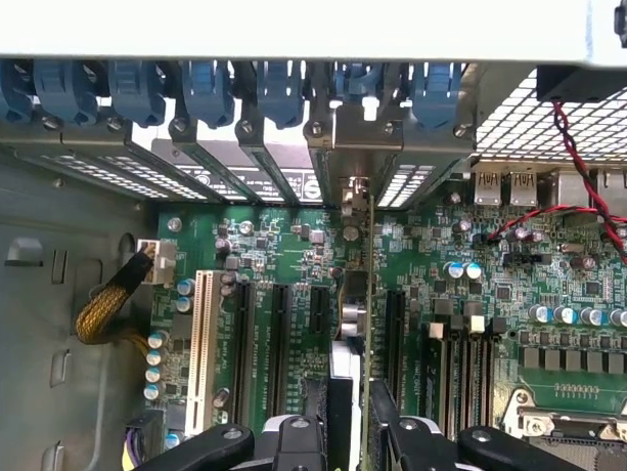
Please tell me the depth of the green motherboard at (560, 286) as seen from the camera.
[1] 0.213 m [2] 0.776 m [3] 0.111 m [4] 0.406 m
1
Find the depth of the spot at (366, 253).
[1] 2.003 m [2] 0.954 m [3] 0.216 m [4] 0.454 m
3
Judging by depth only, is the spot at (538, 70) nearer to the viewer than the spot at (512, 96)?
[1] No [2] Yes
2
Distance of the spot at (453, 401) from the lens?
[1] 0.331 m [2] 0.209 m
2
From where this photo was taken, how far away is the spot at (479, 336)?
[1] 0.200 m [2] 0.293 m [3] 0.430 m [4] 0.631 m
1
